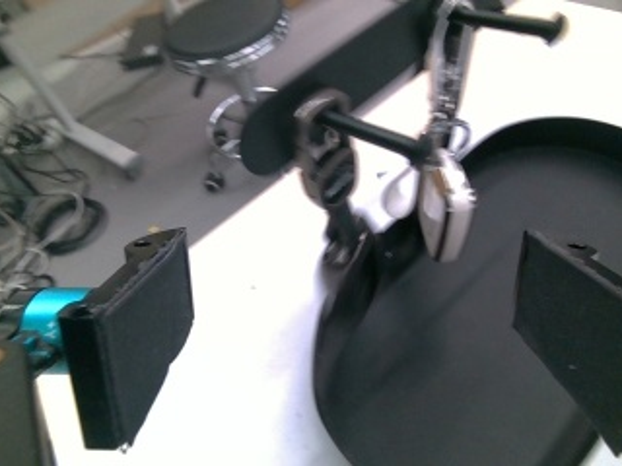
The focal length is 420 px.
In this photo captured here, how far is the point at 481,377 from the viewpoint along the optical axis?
240 mm

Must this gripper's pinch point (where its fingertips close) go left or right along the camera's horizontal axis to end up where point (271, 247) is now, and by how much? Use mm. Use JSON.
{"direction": "left", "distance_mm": 43}

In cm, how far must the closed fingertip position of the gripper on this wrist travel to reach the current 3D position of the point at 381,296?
17.5

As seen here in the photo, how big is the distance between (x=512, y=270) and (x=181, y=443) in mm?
232

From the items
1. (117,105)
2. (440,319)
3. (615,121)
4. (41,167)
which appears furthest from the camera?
(117,105)

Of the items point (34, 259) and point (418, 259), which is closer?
point (418, 259)

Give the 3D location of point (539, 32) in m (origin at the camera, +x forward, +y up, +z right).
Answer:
(0.128, 0.062, 0.070)

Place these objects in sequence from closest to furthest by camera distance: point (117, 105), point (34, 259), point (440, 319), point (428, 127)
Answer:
point (428, 127) < point (440, 319) < point (34, 259) < point (117, 105)

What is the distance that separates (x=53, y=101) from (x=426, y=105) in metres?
1.354

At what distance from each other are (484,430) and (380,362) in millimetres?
65

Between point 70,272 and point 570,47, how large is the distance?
1.207 m

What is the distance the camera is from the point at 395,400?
0.783 feet

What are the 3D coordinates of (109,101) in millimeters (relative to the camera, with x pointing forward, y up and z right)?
(1632, 513, -786)

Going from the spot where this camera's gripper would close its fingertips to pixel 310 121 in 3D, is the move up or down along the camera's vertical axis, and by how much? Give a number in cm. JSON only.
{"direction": "up", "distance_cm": 3.9}

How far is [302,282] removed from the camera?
29.9 cm

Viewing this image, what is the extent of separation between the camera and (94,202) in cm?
129.0

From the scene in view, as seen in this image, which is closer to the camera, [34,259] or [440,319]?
[440,319]

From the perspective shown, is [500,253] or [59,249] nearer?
[500,253]

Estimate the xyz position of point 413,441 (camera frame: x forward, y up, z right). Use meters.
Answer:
(0.225, -0.112, 0.055)

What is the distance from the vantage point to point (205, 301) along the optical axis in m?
0.319

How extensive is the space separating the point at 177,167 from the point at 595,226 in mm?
1225

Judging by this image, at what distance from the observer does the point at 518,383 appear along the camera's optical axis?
23.4 centimetres

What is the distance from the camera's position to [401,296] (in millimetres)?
278

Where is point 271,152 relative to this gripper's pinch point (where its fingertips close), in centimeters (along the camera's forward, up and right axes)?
(0.9, 3.0, -2.2)

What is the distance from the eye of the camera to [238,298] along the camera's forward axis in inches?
12.08

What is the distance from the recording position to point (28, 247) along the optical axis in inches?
48.17

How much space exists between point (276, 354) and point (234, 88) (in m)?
1.441
